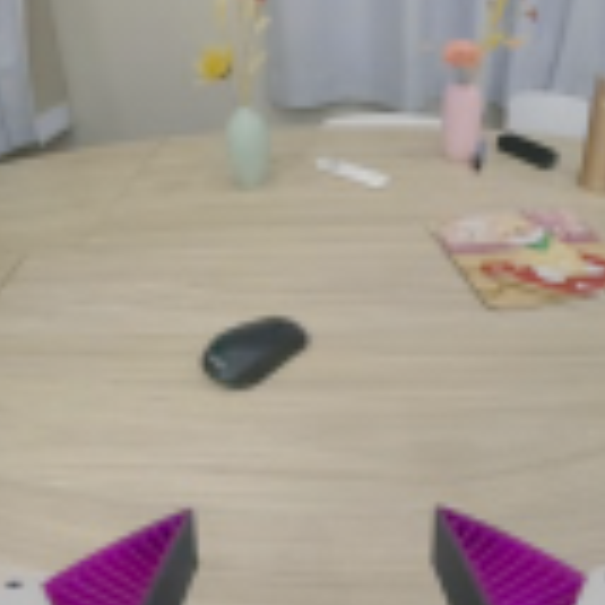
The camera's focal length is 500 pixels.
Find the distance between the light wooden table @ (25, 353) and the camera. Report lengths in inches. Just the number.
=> 20.1
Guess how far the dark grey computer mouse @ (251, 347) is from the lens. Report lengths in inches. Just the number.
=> 17.9
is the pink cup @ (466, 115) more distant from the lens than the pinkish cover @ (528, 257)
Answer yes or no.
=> Yes
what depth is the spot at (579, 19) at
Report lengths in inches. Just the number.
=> 43.3
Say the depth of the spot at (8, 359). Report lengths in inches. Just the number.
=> 19.7
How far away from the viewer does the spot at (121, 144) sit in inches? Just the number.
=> 42.1
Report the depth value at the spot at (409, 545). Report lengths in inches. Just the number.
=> 12.6
